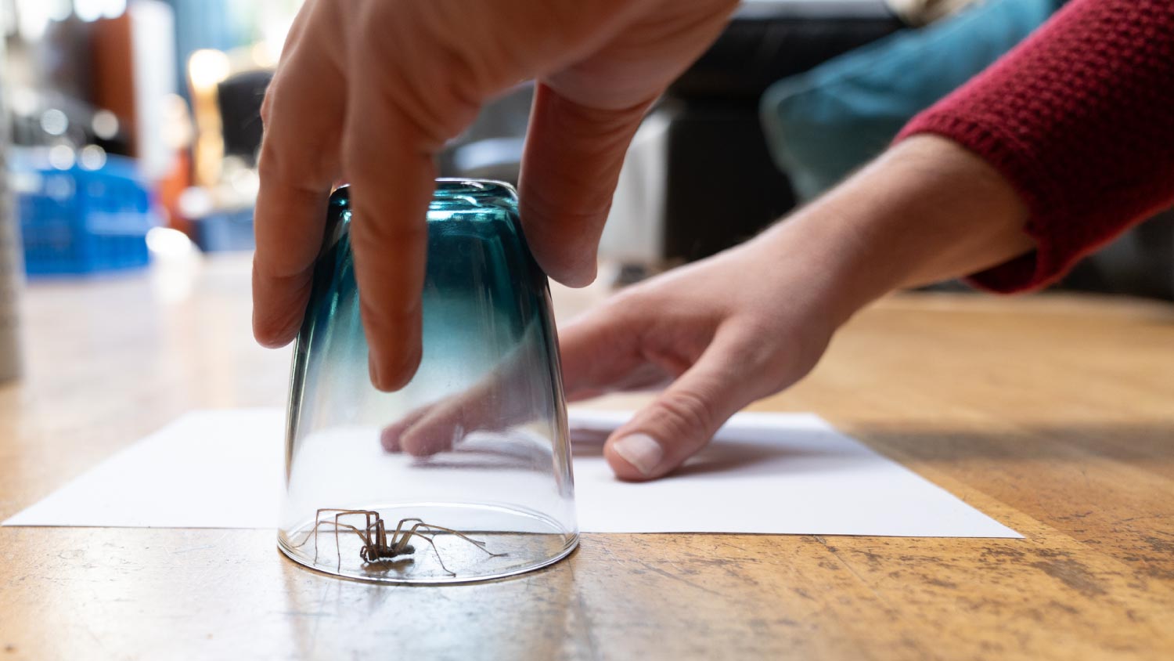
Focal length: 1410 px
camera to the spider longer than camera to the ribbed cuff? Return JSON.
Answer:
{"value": false}
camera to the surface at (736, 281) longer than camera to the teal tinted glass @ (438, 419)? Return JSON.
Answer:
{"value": true}
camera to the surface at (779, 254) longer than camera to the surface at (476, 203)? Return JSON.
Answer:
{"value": true}
